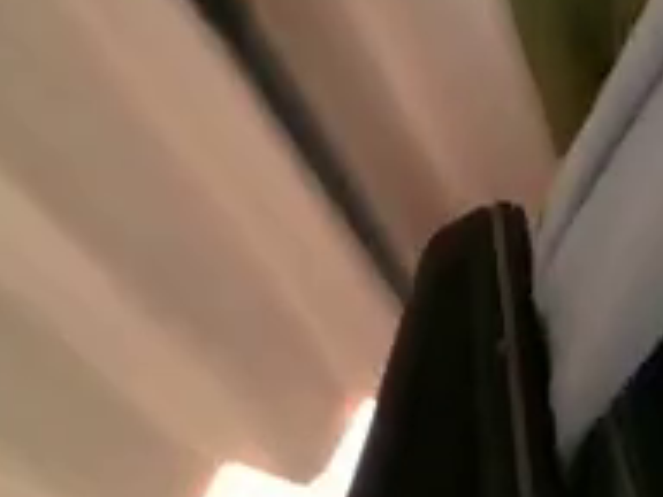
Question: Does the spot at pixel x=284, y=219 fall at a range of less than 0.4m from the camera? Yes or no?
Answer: no

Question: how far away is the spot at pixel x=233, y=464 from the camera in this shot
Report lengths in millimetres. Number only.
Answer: 1184

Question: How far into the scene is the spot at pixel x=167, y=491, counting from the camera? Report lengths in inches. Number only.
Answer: 47.2

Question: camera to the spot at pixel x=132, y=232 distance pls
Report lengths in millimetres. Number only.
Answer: 883

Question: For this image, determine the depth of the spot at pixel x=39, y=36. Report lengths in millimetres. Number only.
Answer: 726

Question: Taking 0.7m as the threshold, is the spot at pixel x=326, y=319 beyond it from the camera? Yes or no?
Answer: yes

